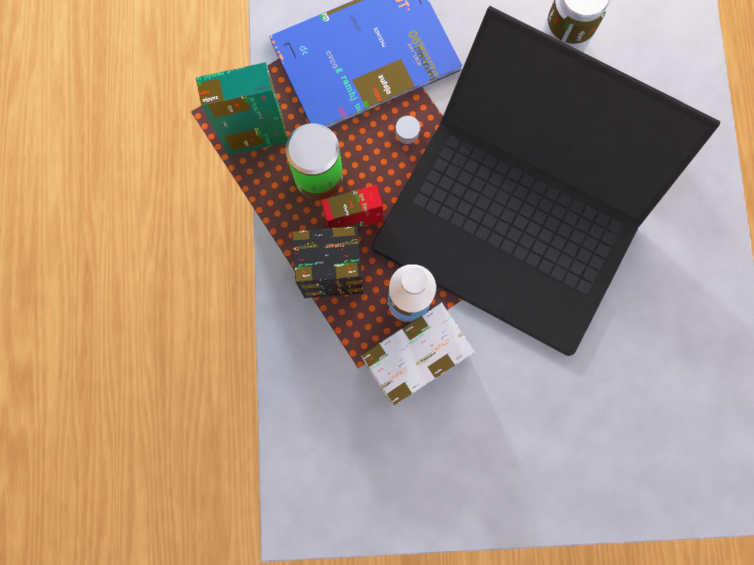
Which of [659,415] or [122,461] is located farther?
[122,461]

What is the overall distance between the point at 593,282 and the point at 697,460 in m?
0.27

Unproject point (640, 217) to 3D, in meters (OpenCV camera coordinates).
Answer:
(0.353, -0.086, 1.042)

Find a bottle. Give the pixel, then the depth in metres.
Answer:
(411,292), 0.887 metres

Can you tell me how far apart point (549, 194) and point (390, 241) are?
8.87 inches

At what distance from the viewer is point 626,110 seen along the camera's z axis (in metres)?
0.94

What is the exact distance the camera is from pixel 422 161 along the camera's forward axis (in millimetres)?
1068

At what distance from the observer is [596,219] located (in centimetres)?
105.3

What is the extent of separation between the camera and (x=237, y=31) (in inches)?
80.89

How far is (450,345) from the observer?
97.1 centimetres

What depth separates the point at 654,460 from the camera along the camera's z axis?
1.01 meters

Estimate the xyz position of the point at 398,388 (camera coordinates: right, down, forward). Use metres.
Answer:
(0.026, 0.131, 0.962)

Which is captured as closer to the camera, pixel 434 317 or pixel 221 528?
pixel 434 317

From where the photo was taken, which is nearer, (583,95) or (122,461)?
(583,95)

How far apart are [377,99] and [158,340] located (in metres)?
1.06

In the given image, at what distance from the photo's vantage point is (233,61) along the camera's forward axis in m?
2.04

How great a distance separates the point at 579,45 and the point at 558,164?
16.1 cm

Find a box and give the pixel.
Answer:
(242, 108)

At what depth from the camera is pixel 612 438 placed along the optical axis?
3.329ft
